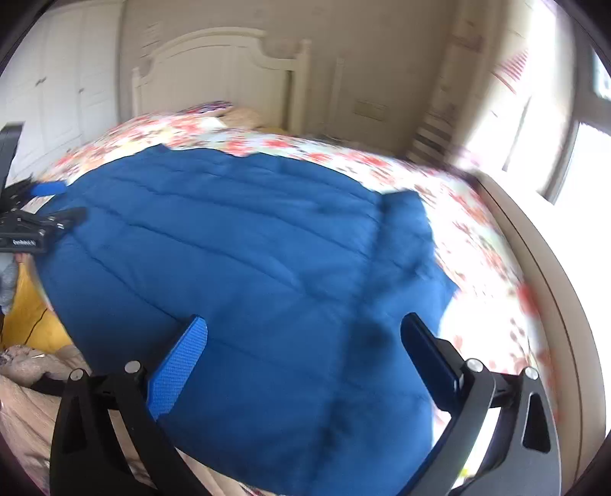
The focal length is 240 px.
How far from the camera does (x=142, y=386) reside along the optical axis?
0.056 m

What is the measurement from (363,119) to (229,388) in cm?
128.1

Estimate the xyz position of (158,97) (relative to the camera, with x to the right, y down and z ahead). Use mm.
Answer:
(-1111, -1167, 1241)

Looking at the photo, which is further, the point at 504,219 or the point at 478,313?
the point at 504,219

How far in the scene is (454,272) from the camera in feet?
0.775

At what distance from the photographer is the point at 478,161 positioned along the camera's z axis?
1.457 feet

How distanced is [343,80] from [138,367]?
1.315 metres

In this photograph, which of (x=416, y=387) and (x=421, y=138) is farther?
(x=421, y=138)

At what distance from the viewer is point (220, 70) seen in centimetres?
104.7

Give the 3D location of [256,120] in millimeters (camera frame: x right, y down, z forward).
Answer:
(-267, -715, 1132)

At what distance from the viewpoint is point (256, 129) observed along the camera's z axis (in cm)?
112.2

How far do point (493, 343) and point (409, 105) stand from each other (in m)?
1.190

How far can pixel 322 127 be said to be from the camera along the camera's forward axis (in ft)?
3.795

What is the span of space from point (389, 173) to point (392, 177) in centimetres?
2.3

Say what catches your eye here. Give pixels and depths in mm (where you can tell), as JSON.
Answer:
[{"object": "white headboard", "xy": [221, 72], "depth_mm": 1055}, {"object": "bright window", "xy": [577, 153]}]

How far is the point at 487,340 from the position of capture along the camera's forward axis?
16.6 cm

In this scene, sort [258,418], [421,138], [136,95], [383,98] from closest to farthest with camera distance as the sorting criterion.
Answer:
[258,418], [421,138], [383,98], [136,95]

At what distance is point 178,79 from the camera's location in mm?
1122
